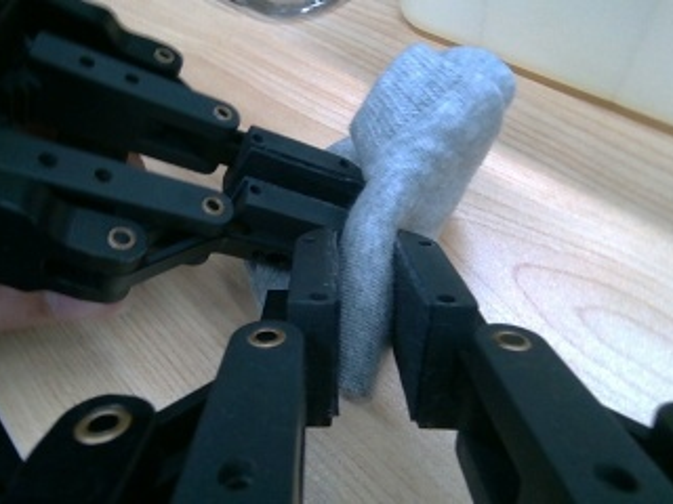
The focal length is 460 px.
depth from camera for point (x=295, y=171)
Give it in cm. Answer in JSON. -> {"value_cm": 12.3}
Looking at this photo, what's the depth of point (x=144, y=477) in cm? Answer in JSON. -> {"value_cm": 5.1}
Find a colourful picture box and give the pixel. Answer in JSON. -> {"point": null}
